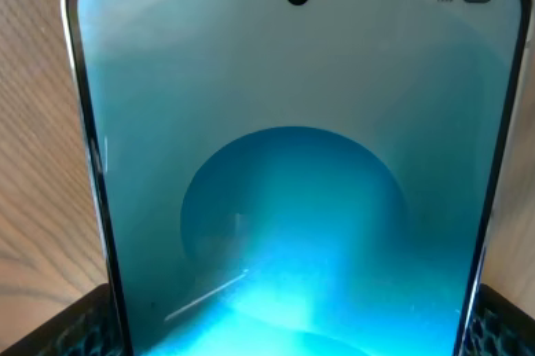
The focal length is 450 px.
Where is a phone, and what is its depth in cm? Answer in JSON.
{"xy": [297, 77], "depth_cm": 7.0}
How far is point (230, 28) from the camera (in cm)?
6.7
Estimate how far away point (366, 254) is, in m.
0.082
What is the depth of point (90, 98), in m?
0.072
